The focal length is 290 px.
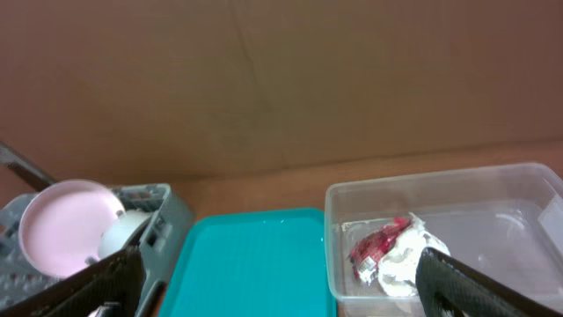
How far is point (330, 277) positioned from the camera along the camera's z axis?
36.4cm

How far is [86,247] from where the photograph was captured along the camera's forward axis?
55.6 centimetres

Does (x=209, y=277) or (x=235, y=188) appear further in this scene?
(x=235, y=188)

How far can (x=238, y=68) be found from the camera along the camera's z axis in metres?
0.511

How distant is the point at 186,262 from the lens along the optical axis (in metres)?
0.567

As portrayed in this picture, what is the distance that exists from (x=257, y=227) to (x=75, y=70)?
1.559ft

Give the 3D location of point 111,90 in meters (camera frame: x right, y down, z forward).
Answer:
(-0.343, -0.137, 0.580)

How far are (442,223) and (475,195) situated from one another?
6.8 centimetres

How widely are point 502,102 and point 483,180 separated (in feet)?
0.568

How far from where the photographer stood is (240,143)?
64.4cm

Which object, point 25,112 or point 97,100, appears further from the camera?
point 25,112

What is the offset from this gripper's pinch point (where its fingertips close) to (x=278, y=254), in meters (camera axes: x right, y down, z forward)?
(-0.001, 0.144, 0.429)

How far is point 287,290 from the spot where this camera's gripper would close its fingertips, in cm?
42.0

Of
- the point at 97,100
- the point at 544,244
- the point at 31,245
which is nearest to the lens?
the point at 544,244

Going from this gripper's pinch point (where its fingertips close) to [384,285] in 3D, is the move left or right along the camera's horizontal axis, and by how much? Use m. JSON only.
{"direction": "right", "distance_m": 0.157}

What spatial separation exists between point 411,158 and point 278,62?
347 mm

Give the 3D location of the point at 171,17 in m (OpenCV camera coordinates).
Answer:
(-0.173, -0.226, 0.459)

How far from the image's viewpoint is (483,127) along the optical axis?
1.784 ft

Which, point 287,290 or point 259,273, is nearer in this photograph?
point 287,290

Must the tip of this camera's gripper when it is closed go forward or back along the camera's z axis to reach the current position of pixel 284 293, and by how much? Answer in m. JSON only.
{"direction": "forward", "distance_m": 0.374}

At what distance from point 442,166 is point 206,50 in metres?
0.502

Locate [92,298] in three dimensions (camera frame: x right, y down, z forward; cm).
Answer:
(-4.6, 3.5, 7.0)

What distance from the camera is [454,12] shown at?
0.414 metres

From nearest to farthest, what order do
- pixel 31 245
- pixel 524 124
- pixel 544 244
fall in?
1. pixel 544 244
2. pixel 31 245
3. pixel 524 124

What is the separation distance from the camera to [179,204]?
60.7 cm

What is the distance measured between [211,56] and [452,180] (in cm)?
44.8

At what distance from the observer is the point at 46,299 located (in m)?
0.060
